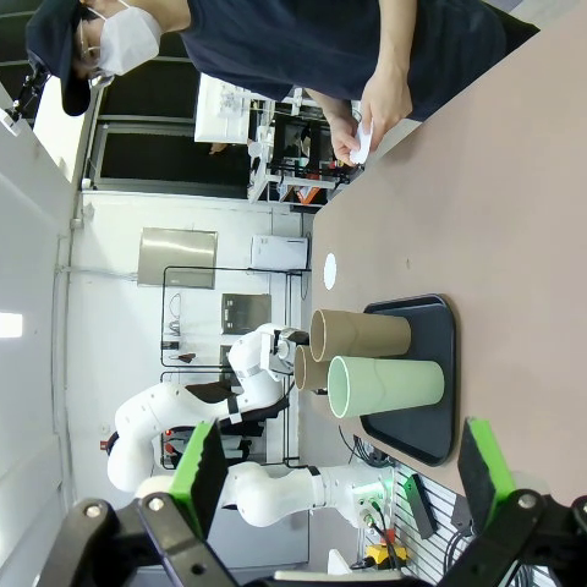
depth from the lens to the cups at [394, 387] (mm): 599
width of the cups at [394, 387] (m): 0.075
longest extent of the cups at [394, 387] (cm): 17.7
